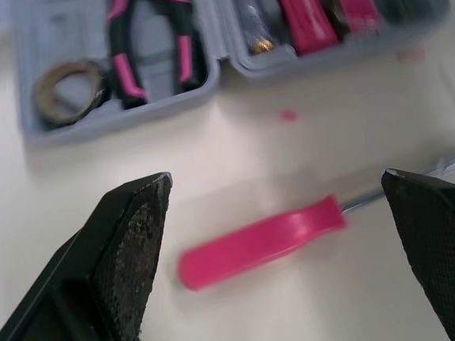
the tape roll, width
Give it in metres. about 0.040 m
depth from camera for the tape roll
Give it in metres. about 0.172 m
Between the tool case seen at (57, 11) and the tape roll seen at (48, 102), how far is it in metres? about 0.067 m
